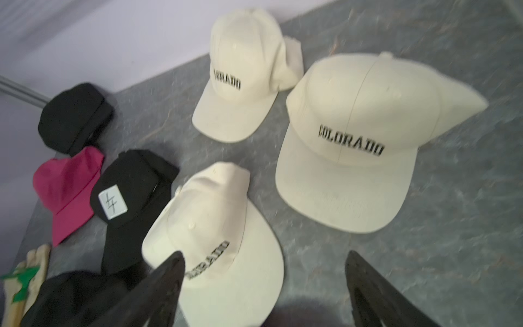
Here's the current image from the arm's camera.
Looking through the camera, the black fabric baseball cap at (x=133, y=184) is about 34.7cm away.
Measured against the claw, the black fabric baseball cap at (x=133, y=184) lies left.
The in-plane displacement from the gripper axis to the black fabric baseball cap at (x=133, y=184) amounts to 24.8cm left and 10.7cm down.
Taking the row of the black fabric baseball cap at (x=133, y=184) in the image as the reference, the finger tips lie below it.
